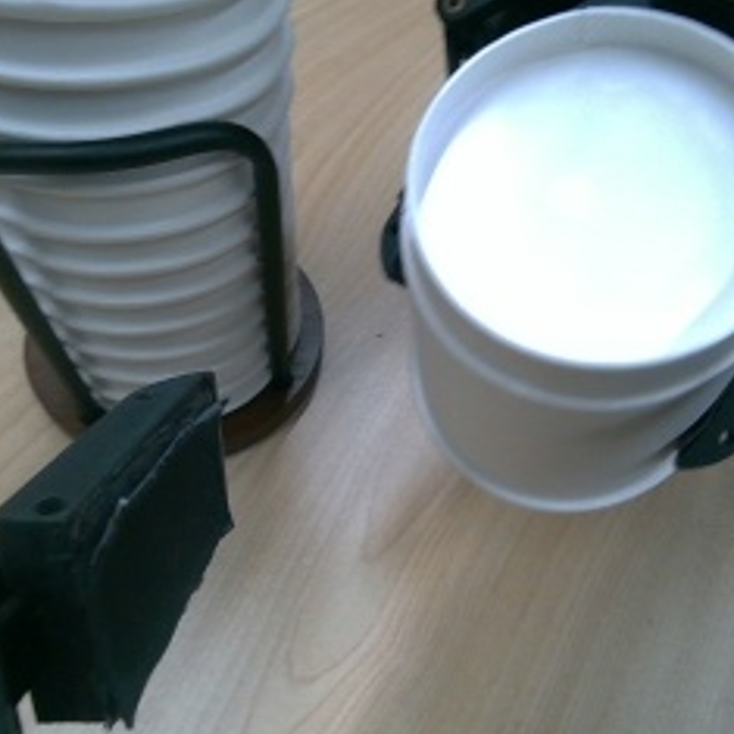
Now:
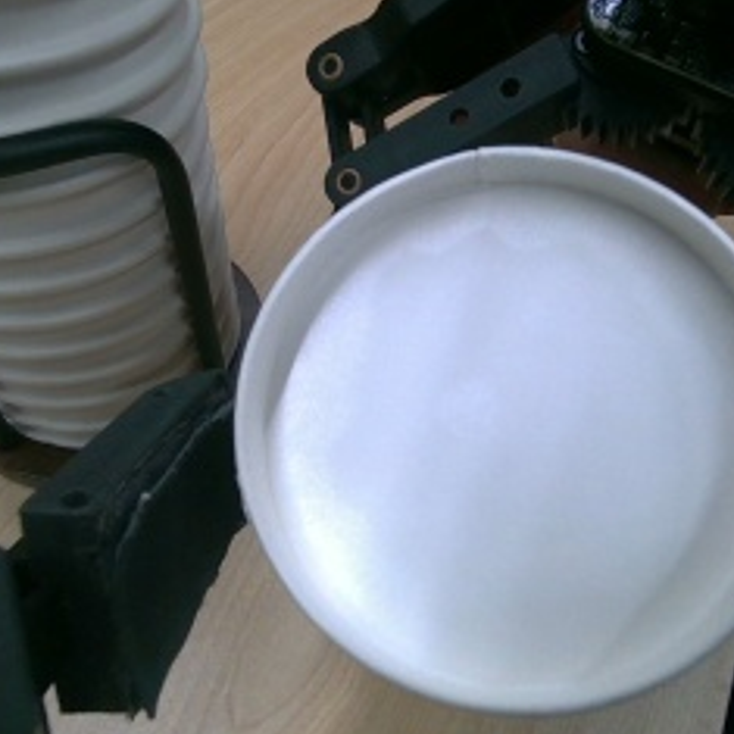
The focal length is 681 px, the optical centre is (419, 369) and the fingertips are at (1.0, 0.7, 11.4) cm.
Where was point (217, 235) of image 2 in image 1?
[290, 231]
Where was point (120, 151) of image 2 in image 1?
[225, 149]
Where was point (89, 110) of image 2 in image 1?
[203, 114]
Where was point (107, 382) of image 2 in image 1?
[185, 361]
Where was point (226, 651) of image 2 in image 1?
[286, 612]
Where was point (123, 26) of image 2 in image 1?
[237, 42]
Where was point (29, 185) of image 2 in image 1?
[148, 177]
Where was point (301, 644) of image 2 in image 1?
[353, 610]
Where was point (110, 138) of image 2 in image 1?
[219, 138]
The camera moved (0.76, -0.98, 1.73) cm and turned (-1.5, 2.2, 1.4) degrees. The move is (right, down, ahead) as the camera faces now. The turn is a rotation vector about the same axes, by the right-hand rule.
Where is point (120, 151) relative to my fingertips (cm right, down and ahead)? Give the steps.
Same point in image 1: (225, 149)
Lens distortion: small
Corrected for the turn = (225, 149) rotated by (1.5, -2.2, -1.4) degrees = (189, 132)
Disparity in x = 189 - 120 = 69 px
Pixels from centre = 189 - 419 = -230 px
Depth = (focal length * move right - pixels from centre * move ahead) / disparity = (681 * 0.76 - (-230) * 1.73) / 69 = (517.56 - (-397.9)) / 69 = 915.46 / 69 = 13.3 cm
Right of the camera = (x - centre x) * depth / focal length = (120 - 419) * 13.3 / 681 = -5.8 cm
Down from the camera = (y - centre y) * depth / focal length = (151 - 369) * 13.3 / 681 = -4.3 cm
From the fingertips = (right, down, depth) - fingertips = (-5.8, -4.3, 13.3) - (1.0, 0.7, 11.4) = (-6.8, -5.0, 1.9) cm
Would the fingertips close on that exact spot? no
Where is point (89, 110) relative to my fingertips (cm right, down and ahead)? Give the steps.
Same point in image 1: (203, 114)
Lens distortion: small
Corrected for the turn = (203, 114) rotated by (1.5, -2.2, -1.4) degrees = (165, 96)
Disparity in x = 165 - 89 = 76 px
Pixels from centre = 165 - 419 = -254 px
Depth = (focal length * move right - pixels from centre * move ahead) / disparity = (681 * 0.76 - (-254) * 1.73) / 76 = (517.56 - (-439.42)) / 76 = 956.98 / 76 = 12.6 cm
Right of the camera = (x - centre x) * depth / focal length = (89 - 419) * 12.6 / 681 = -6.1 cm
Down from the camera = (y - centre y) * depth / focal length = (110 - 369) * 12.6 / 681 = -4.8 cm
From the fingertips = (right, down, depth) - fingertips = (-6.1, -4.8, 12.6) - (1.0, 0.7, 11.4) = (-7.1, -5.5, 1.2) cm
Would the fingertips close on that exact spot? no
